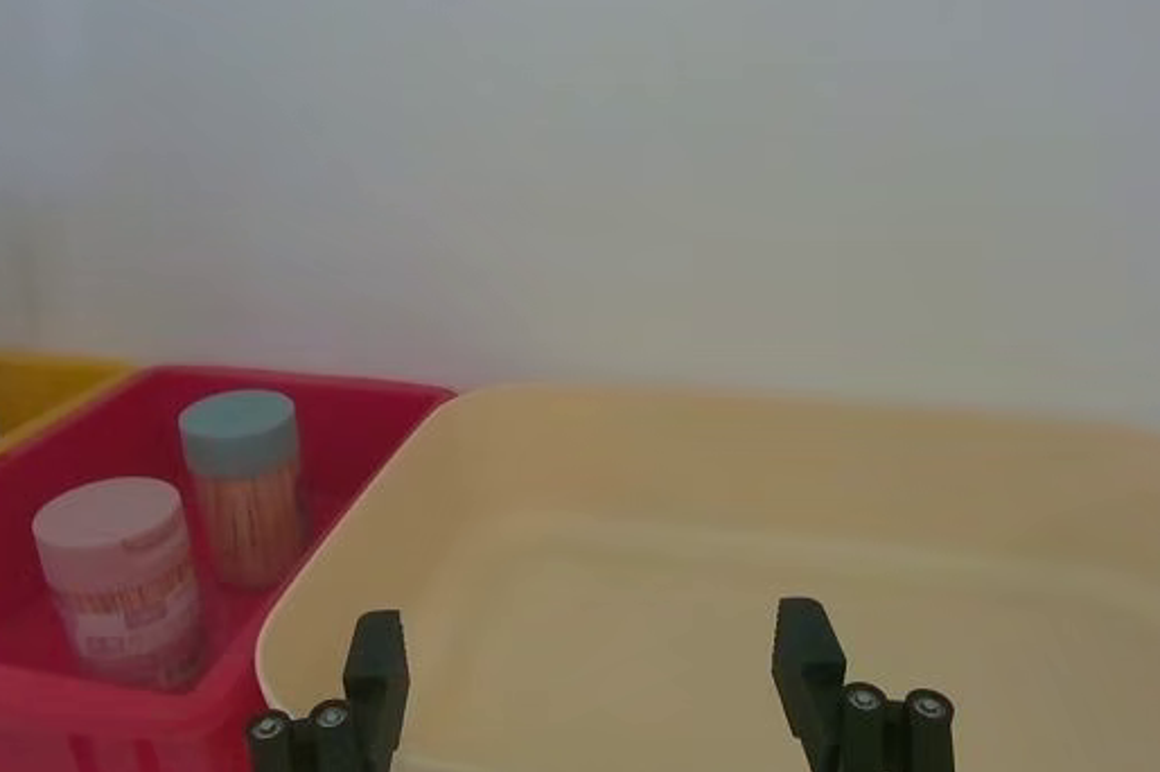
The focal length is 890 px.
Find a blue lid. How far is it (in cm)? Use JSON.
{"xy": [240, 436], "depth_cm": 37.5}
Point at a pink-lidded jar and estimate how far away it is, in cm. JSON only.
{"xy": [113, 545], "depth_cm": 30.2}
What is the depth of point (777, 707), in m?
0.347
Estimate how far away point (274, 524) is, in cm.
40.0
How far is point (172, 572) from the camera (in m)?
0.321
